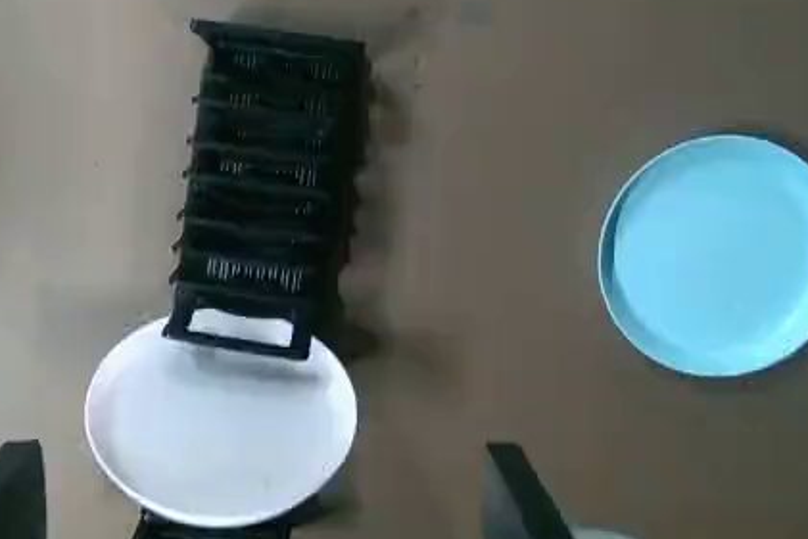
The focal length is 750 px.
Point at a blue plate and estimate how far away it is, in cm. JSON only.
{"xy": [722, 252], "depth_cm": 56.9}
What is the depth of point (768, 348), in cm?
56.6
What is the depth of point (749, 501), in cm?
59.1
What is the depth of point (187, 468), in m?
0.480
